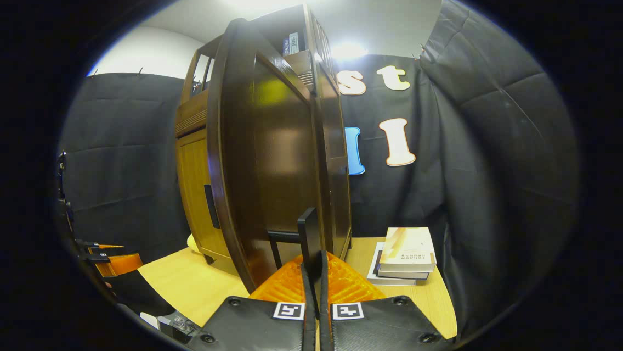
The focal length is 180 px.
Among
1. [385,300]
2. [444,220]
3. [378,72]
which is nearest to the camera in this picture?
[385,300]

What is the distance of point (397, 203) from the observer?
0.86 meters

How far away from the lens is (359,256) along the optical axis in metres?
0.60

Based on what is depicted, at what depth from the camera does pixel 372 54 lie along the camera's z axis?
0.92 metres

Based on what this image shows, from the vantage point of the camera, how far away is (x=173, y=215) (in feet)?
2.94

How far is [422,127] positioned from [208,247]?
1.21 metres

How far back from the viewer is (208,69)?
1.901 ft

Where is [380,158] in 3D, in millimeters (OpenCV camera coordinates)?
(377, -107, 908)

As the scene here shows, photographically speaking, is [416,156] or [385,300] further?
[416,156]

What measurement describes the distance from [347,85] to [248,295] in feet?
4.21

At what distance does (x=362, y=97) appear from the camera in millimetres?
944

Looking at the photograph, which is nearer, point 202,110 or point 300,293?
point 300,293

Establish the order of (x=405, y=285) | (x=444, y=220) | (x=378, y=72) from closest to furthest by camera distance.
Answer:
(x=405, y=285)
(x=444, y=220)
(x=378, y=72)

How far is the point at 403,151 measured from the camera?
85.1 cm

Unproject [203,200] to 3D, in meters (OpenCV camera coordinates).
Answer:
(-0.347, 0.087, 0.479)

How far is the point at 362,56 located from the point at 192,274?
1.71 m

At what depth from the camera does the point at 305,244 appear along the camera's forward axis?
0.362 feet

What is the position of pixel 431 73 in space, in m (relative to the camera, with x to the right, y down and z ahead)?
(0.723, -0.720, 0.704)

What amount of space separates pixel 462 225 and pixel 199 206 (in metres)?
1.08

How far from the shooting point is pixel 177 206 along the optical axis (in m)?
0.94

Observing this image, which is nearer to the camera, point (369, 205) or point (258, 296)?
point (258, 296)

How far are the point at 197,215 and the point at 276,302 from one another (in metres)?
0.59

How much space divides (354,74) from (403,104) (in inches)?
15.39
